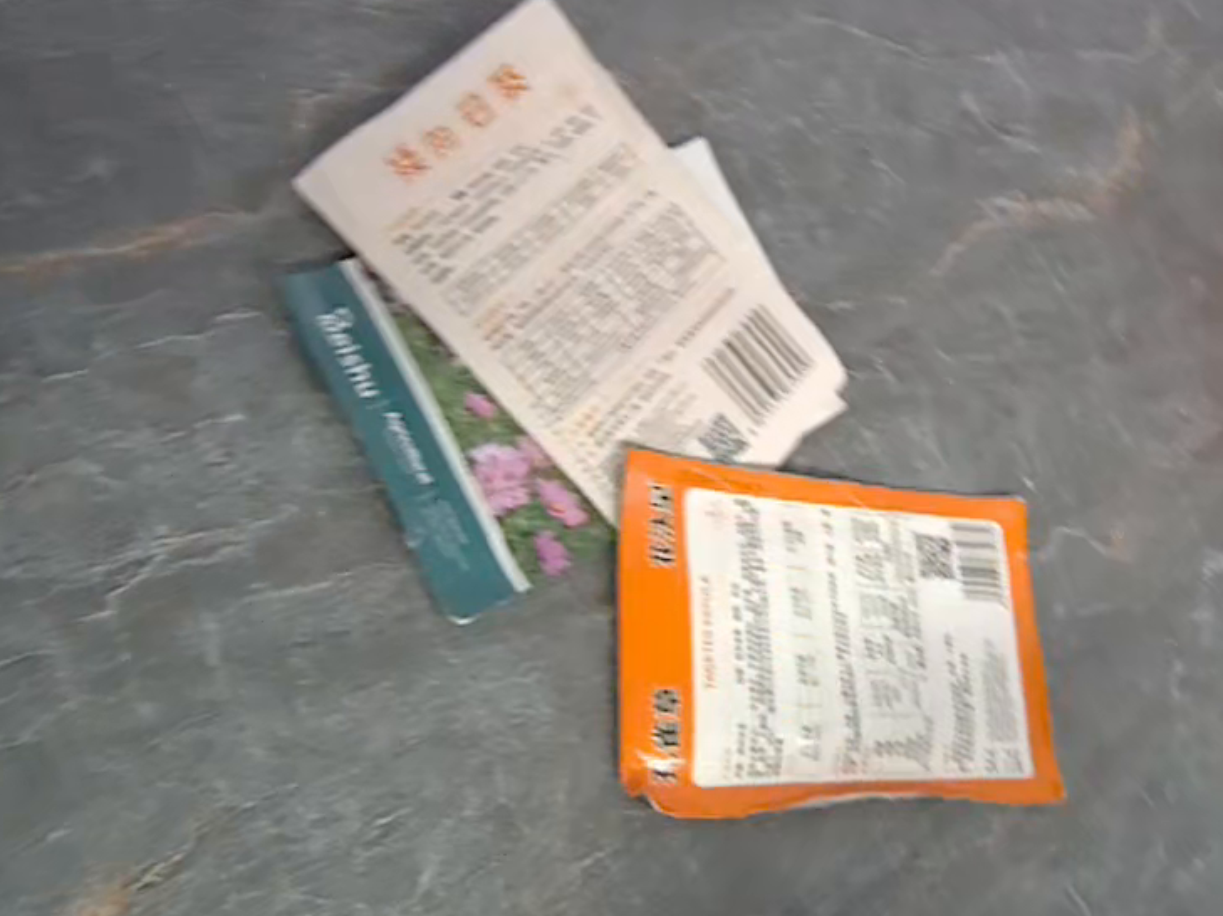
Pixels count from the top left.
- If the hand sits mid-frame, which side of it, left or right, has less room to spare because of the teal-edged packet at (416,450)?
= left
- Does the teal-edged packet at (416,450) come after or before the image centre in a left-to-right scan?
= before
- If your eyes travel down the frame, which of the white-backed packet at (567,245) or the teal-edged packet at (416,450) is the final one they meet?
= the teal-edged packet
- If each object's y is its pixel distance from the top edge of the image, which is farther from zero, the white-backed packet at (567,245) or the teal-edged packet at (416,450)?
= the teal-edged packet
